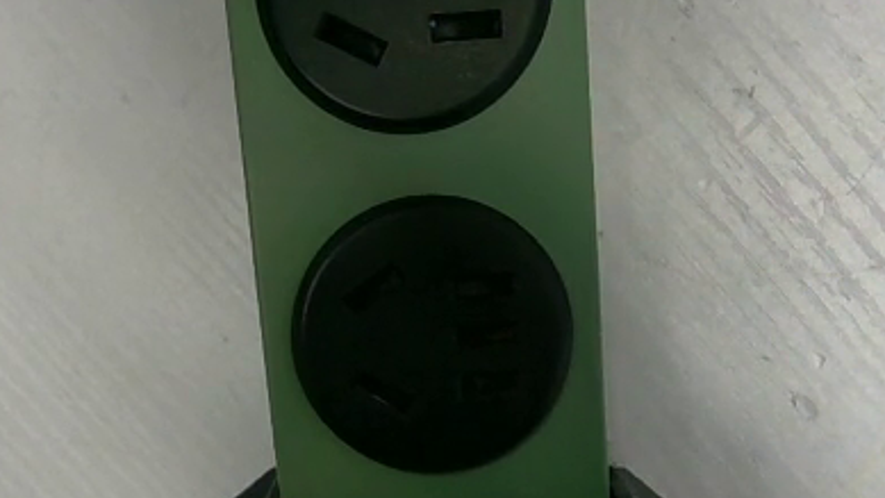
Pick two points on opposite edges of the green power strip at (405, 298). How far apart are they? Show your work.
Physical size ≈ 4.4 cm
Edges: (262, 306), (596, 288)
Size in pixels = √((596 - 262)² + (306 - 288)²) = 334 px
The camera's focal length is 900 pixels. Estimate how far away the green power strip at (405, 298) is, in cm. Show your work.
Depth = focal length · physical size / size in pixels = 900 · 4.4 / 334 = 11.9 cm
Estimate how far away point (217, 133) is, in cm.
15.2
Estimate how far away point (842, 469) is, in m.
0.145
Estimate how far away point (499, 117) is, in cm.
11.4
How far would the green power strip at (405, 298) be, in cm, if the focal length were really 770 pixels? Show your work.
Depth = focal length · physical size / size in pixels = 770 · 4.4 / 334 = 10.1 cm
